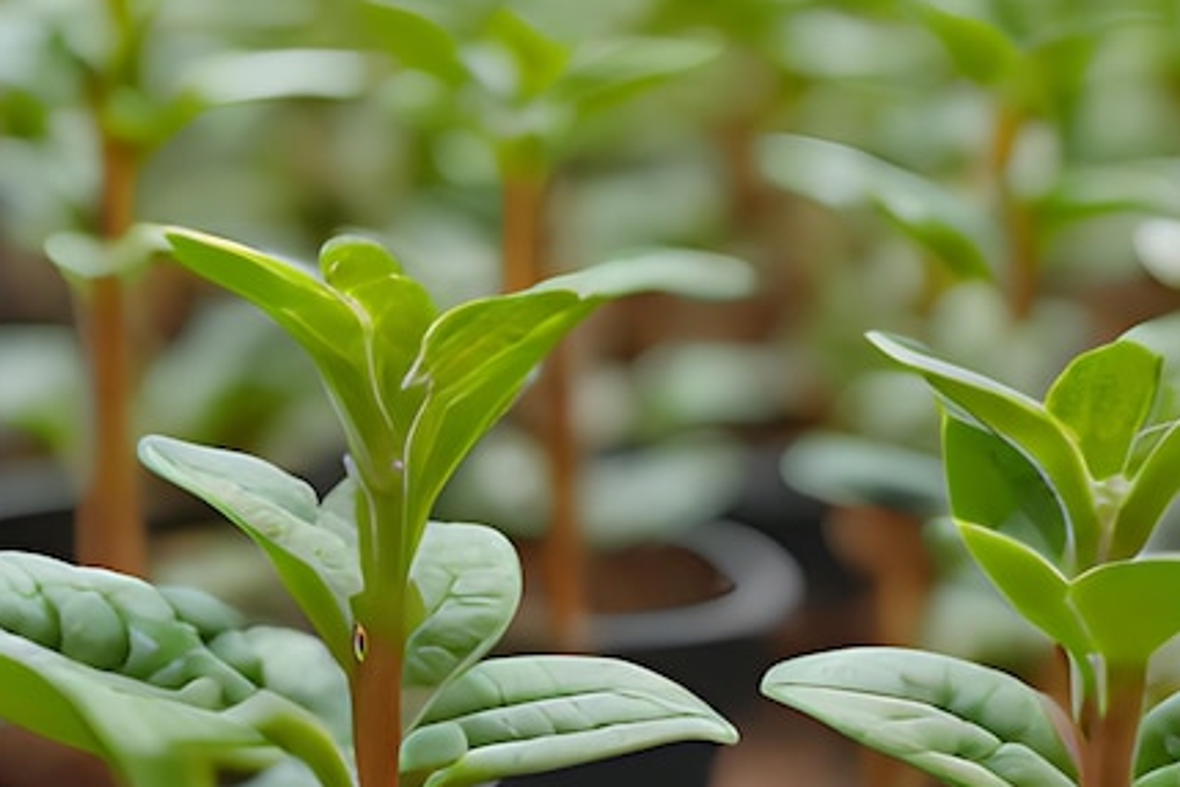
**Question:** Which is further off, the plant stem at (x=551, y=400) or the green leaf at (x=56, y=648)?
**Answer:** plant stem

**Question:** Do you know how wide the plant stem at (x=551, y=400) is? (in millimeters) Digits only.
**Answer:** 6

